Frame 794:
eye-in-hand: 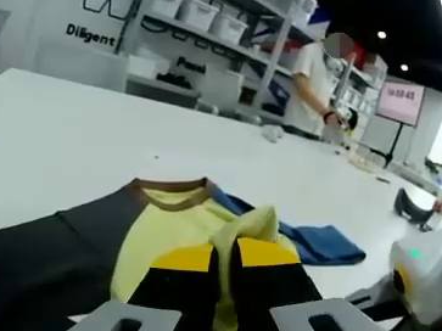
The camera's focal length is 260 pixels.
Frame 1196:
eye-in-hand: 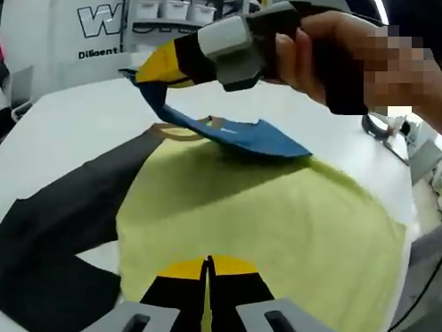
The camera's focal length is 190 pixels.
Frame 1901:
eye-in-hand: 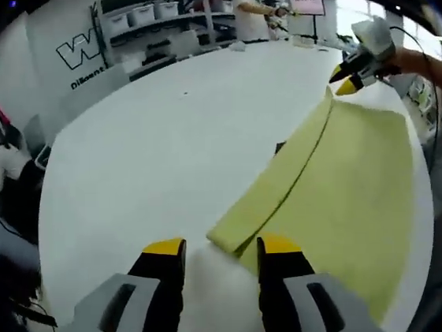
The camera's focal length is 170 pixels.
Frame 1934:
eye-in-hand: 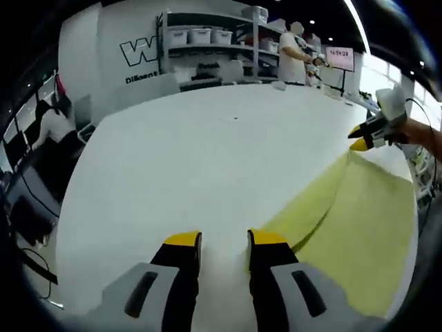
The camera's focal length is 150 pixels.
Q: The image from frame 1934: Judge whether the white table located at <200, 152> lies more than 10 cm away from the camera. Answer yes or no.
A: yes
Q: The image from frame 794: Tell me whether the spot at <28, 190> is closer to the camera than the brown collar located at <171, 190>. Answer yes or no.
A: yes
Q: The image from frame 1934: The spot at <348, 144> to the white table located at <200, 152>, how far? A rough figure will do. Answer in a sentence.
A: Between the spot at <348, 144> and the white table located at <200, 152>, the distance is 39 cm.
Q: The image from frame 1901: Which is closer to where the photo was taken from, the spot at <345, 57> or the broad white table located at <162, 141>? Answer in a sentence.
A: Looking at the spot at <345, 57> and the broad white table located at <162, 141>, what sits nearer the lens is the broad white table located at <162, 141>.
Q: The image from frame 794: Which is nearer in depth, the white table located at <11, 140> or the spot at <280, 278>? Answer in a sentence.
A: Comparing the white table located at <11, 140> and the spot at <280, 278>, the smaller distance from the camera belongs to the spot at <280, 278>.
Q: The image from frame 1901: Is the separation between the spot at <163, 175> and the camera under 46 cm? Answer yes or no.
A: yes
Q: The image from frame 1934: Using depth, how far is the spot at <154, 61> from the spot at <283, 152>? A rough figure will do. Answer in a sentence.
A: distance from the spot at <154, 61> to the spot at <283, 152> is roughly 249 cm
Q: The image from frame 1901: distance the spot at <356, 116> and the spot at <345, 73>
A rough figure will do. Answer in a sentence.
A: The 3D distance between the spot at <356, 116> and the spot at <345, 73> comes to 10 cm.
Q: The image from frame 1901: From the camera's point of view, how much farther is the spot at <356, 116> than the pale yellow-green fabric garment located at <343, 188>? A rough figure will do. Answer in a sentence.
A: The distance from the camera to the spot at <356, 116> exceeds that to the pale yellow-green fabric garment located at <343, 188> by 8 cm.
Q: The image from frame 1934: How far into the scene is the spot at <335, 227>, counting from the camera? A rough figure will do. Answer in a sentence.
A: Measured from the camera, the spot at <335, 227> is 13 cm away.
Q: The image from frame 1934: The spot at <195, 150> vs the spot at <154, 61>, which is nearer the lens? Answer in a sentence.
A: When the spot at <195, 150> and the spot at <154, 61> are compared by distance to the camera, the closer is the spot at <195, 150>.
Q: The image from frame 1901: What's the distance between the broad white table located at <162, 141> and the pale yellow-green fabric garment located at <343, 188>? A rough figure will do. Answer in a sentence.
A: The actual distance between the broad white table located at <162, 141> and the pale yellow-green fabric garment located at <343, 188> is close to 27 cm.
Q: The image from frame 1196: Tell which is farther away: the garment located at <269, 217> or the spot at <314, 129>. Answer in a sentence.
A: From the camera's viewpoint, the farther of the garment located at <269, 217> and the spot at <314, 129> is the spot at <314, 129>.
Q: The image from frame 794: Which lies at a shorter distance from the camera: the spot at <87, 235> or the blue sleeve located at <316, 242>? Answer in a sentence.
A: Comparing the spot at <87, 235> with the blue sleeve located at <316, 242>, the nearer to the camera is the spot at <87, 235>.
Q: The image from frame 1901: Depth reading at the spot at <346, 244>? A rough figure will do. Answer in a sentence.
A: Relative to the camera, the spot at <346, 244> sits at a depth of 11 cm.
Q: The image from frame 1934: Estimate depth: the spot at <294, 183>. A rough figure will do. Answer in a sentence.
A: The spot at <294, 183> lies at roughly 20 cm from the camera.
